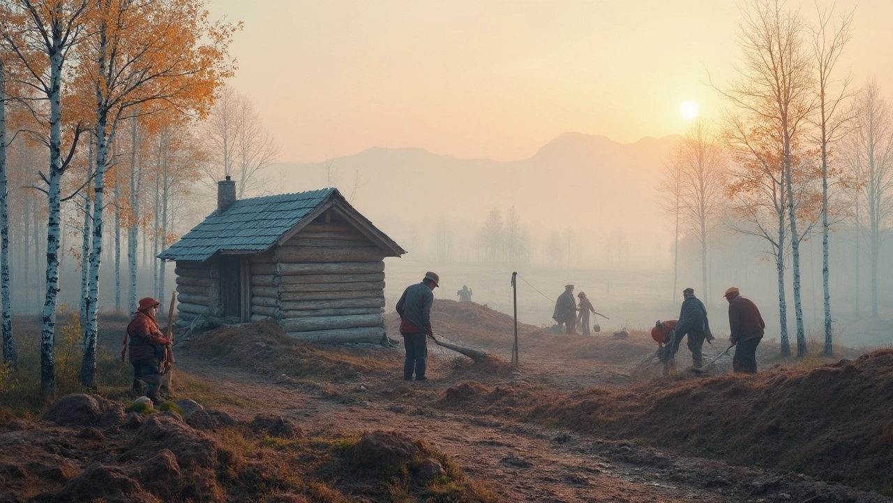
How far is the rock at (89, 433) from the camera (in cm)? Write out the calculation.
Edges: (77, 434), (104, 437)
Actual span ≈ 28.2 cm
Apparent span = sqrt((104 - 77)^2 + (437 - 434)^2) = 27 px
Focal length ≈ 660 px
Depth = focal length * actual span / apparent span = 660 * 28.2 / 27 = 689.3 cm
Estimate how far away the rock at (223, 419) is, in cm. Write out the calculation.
Edges: (206, 410), (234, 425)
Actual span ≈ 36.7 cm
Apparent span = sqrt((234 - 206)^2 + (425 - 410)^2) = 32 px
Depth = focal length * actual span / apparent span = 660 * 36.7 / 32 = 756.9 cm
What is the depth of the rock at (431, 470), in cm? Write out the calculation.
Edges: (417, 472), (445, 472)
Actual span ≈ 26.6 cm
Apparent span = 445 - 417 = 28 px
Depth = focal length * actual span / apparent span = 660 * 26.6 / 28 = 627.0 cm
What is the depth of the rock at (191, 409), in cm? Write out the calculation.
Edges: (183, 415), (202, 405)
Actual span ≈ 27.8 cm
Apparent span = sqrt((202 - 183)^2 + (415 - 405)^2) = 21 px
Depth = focal length * actual span / apparent span = 660 * 27.8 / 21 = 873.7 cm
